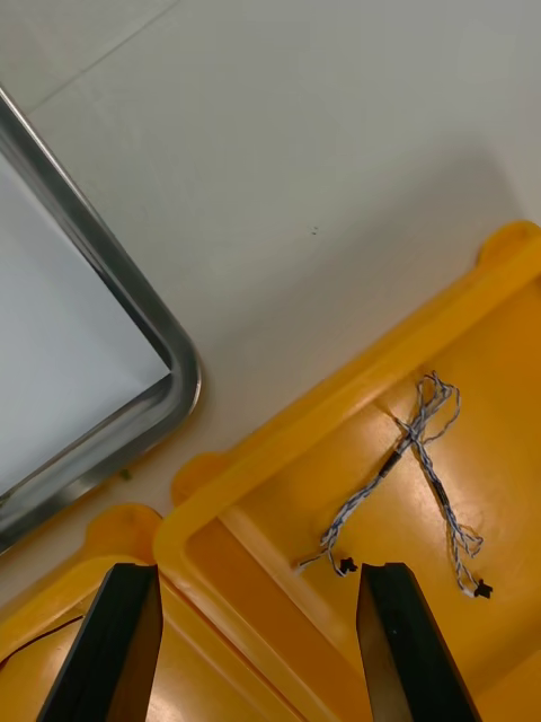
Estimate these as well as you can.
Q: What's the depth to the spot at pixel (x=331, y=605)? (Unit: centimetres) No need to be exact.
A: 32 cm
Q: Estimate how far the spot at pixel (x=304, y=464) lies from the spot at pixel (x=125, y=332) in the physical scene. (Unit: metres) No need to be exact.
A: 0.14 m
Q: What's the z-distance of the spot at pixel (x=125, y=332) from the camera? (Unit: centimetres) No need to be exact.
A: 26 cm
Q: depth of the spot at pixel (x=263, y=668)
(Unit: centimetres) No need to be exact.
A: 25 cm
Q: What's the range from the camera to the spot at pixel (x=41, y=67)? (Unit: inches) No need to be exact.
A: 9 in
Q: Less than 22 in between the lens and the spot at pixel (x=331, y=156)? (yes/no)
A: yes
